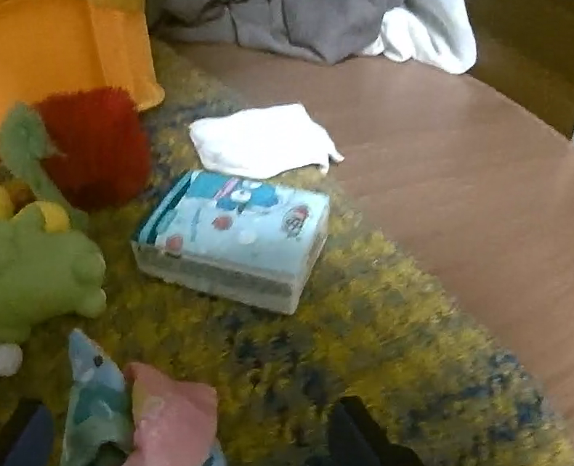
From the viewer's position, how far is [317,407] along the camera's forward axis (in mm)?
146

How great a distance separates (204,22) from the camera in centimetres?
46.5

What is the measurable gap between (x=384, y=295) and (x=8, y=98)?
0.268 meters

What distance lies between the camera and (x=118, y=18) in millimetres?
265

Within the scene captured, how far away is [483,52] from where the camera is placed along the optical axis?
1.321 feet

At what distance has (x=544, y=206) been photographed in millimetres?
257

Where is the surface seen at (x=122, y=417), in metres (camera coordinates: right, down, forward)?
(-0.043, 0.049, 0.106)

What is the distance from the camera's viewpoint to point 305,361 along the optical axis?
161mm

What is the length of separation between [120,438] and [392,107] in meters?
0.321

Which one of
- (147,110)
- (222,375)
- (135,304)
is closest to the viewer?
(222,375)

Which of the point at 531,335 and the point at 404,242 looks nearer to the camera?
the point at 531,335

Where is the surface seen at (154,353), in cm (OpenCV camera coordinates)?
(-4.9, 4.6, 15.9)

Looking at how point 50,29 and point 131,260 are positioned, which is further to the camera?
point 50,29

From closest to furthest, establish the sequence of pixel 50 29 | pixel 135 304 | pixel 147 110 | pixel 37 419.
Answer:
1. pixel 37 419
2. pixel 135 304
3. pixel 50 29
4. pixel 147 110

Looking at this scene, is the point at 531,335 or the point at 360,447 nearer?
the point at 360,447

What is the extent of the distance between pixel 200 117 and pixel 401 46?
0.249m

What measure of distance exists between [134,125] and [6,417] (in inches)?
6.14

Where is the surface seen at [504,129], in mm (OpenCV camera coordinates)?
(185, -88, 338)

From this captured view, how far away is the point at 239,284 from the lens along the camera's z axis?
0.559 feet

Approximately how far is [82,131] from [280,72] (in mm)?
244

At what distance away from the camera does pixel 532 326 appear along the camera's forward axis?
0.597 ft

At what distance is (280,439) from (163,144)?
20.7cm

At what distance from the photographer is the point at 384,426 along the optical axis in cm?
14.1
